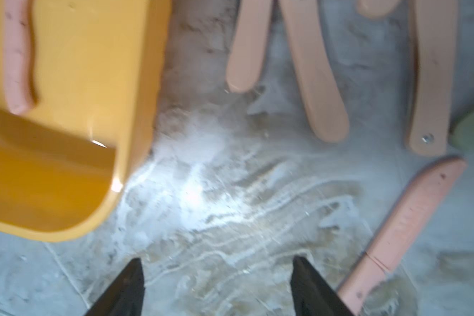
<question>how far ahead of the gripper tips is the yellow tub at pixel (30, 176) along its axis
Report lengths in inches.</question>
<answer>About 2.7 inches.</answer>
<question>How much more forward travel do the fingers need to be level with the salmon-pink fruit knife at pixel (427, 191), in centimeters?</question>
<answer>About 6.5 centimeters.</answer>
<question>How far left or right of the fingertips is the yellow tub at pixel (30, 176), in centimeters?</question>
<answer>12.9 centimeters to the left.</answer>
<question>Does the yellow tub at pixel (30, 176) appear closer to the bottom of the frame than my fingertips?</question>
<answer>No.</answer>
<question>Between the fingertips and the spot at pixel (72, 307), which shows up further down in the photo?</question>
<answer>The spot at pixel (72, 307).</answer>
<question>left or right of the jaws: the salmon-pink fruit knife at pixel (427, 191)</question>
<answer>Right.</answer>
